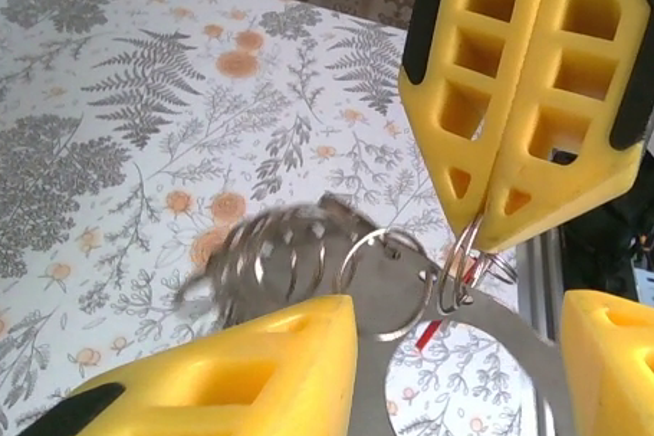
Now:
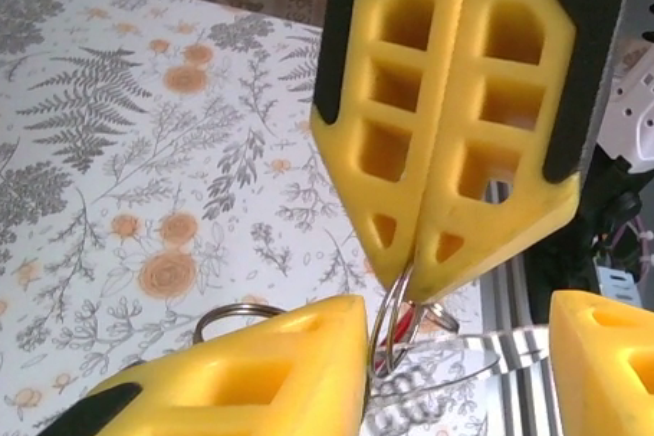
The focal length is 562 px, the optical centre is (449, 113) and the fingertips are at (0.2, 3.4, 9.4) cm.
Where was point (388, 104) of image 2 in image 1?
[470, 69]
